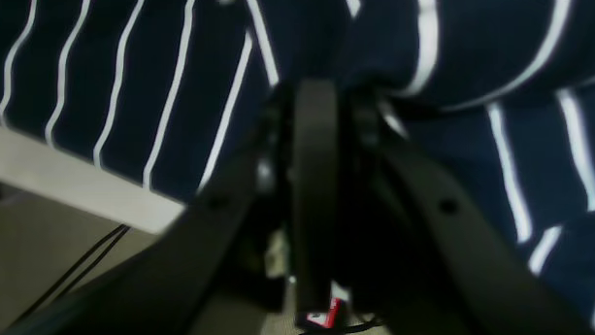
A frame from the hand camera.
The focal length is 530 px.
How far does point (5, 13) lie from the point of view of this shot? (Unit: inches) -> 9.8
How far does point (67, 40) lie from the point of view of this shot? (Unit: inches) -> 9.6
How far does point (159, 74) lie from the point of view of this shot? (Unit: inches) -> 9.2
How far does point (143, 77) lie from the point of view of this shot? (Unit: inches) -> 9.3
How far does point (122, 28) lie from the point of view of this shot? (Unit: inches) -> 9.2
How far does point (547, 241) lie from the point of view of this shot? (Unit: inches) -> 7.6
